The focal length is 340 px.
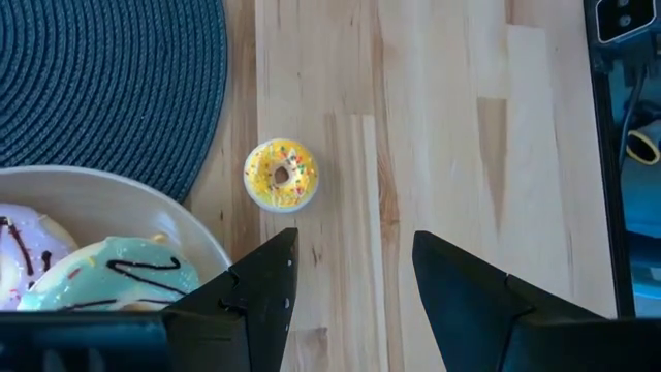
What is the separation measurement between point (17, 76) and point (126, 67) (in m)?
0.061

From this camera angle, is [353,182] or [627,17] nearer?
[353,182]

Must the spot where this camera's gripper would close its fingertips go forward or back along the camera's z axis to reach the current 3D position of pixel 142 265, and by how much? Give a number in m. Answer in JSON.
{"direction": "forward", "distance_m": 0.063}

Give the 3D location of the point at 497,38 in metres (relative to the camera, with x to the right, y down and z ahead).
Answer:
(0.153, -0.141, 0.309)

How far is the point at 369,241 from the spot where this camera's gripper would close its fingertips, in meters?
0.149

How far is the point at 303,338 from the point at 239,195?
110 mm

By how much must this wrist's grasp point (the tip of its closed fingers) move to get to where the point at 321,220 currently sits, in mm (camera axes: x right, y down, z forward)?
(-18, 4, 138)

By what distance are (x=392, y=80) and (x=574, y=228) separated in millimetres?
221

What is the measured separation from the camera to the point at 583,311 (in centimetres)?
6.2

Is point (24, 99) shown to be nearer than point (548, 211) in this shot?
Yes

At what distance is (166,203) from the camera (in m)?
0.190

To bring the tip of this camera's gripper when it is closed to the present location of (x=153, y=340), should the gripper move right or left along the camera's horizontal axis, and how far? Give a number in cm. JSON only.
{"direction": "left", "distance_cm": 2.9}

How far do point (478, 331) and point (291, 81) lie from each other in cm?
22.2

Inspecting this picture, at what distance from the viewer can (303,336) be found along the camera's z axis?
23.6cm

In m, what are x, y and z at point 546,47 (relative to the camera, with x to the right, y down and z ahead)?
(0.210, -0.140, 0.324)

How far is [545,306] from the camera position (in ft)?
0.205

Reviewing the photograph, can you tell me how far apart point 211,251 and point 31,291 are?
0.079 meters

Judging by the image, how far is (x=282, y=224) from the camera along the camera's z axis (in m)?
0.240

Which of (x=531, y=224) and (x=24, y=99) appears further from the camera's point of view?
(x=531, y=224)

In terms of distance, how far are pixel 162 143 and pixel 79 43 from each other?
0.271 feet

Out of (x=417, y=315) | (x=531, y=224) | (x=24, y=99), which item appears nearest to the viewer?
(x=24, y=99)

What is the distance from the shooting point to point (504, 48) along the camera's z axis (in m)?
0.310

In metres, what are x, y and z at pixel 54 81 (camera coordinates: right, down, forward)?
(-0.176, -0.069, 0.209)

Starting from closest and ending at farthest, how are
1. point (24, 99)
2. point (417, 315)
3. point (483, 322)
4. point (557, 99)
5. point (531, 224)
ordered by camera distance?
1. point (483, 322)
2. point (24, 99)
3. point (417, 315)
4. point (531, 224)
5. point (557, 99)

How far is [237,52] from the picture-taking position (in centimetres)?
24.3

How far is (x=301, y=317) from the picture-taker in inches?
9.32

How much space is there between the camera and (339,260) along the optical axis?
0.248 metres
